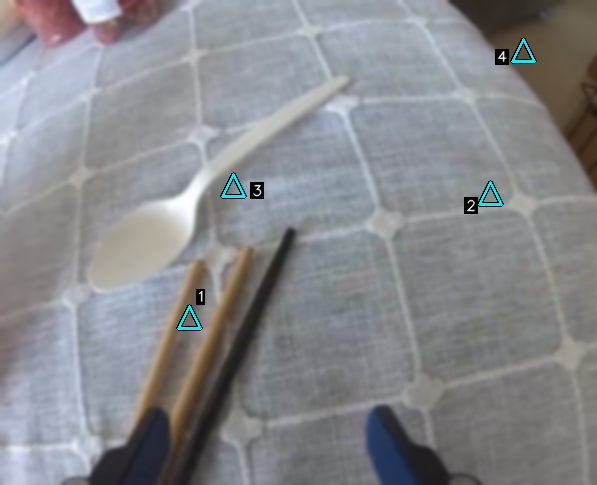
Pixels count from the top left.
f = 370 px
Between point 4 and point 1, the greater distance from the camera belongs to point 4.
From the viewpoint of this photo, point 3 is 0.166 m away.
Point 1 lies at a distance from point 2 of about 0.144 m.
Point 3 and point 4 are 0.824 m apart.
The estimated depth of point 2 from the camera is 0.155 m.
